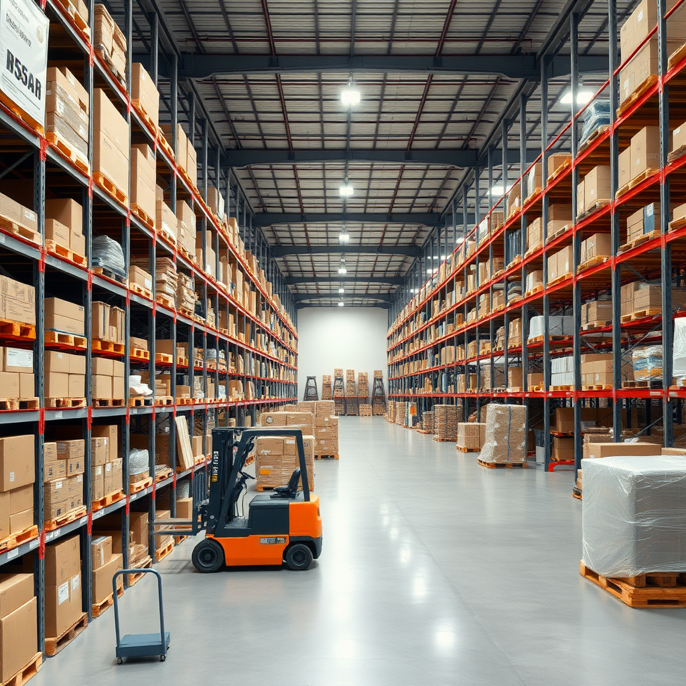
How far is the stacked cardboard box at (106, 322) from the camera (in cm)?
553.9
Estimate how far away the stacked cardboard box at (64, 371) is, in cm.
444.1
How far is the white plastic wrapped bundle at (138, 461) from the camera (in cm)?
622.7
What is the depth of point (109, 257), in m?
5.58
